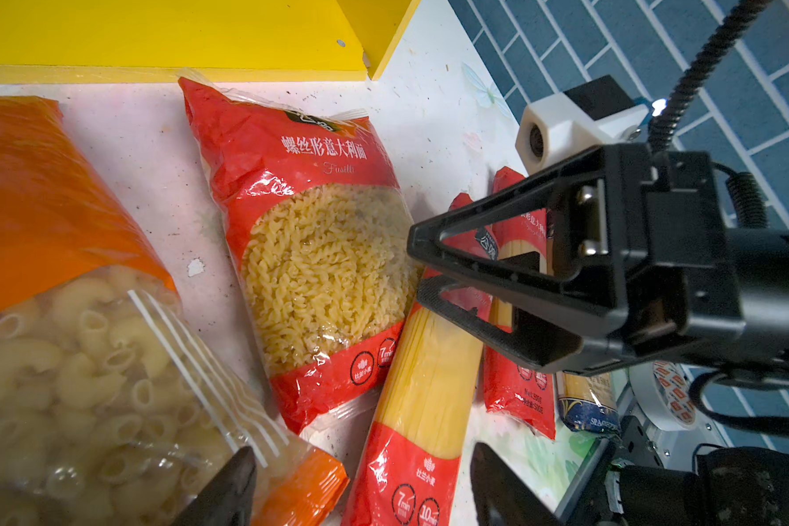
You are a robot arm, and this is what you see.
How far would my fingertips travel in a straight line to get to the orange bag seen at [100, 412]?
Distance is 9.0 centimeters.

